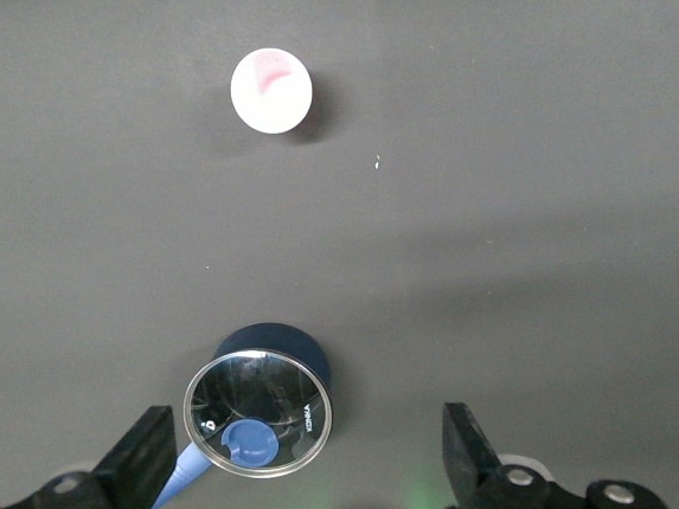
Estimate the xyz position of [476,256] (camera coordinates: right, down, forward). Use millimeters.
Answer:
(167, 2, 557)

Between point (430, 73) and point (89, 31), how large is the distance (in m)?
0.371

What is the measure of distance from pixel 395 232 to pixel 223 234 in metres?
0.207

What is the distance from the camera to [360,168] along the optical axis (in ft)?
1.740

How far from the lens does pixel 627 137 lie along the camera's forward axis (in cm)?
51.4

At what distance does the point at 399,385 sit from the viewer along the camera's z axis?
1.998 ft

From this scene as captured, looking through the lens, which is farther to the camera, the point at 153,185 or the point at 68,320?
the point at 68,320

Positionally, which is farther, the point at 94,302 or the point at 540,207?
the point at 94,302

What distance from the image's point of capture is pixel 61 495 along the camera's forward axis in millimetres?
101

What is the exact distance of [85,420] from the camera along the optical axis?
0.634 meters

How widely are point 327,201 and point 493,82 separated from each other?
8.86 inches

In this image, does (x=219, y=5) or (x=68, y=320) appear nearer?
(x=219, y=5)

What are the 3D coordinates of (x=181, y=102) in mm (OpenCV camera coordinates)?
(-176, -170, 513)

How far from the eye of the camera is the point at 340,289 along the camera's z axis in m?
0.572

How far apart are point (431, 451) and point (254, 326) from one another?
12.07 inches

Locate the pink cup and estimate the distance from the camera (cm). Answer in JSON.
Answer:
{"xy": [271, 91], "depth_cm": 50.4}

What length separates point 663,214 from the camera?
1.766 feet

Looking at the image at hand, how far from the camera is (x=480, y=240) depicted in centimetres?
55.1
